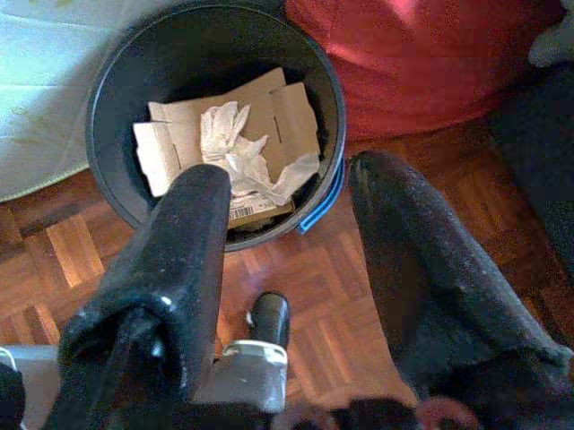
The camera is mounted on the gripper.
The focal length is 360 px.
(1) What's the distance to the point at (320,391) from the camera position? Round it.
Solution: about 0.64 meters
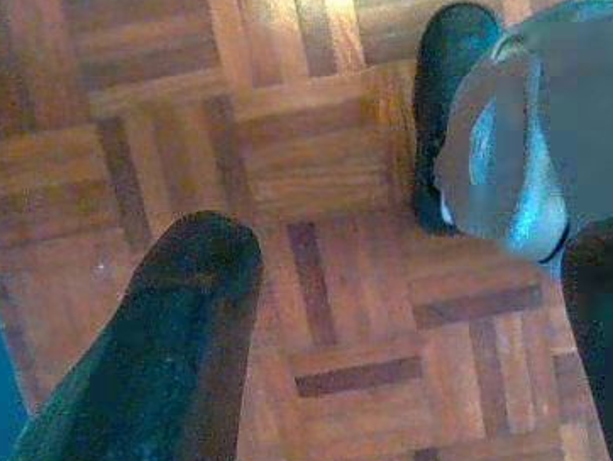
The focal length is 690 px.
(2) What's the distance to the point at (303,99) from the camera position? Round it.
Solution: about 0.59 meters
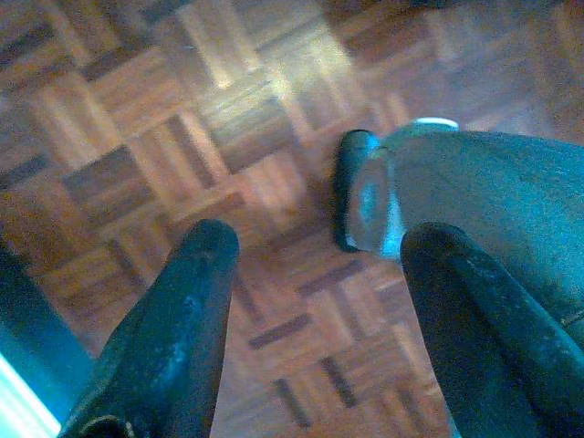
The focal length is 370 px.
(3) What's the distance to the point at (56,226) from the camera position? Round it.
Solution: about 0.63 meters
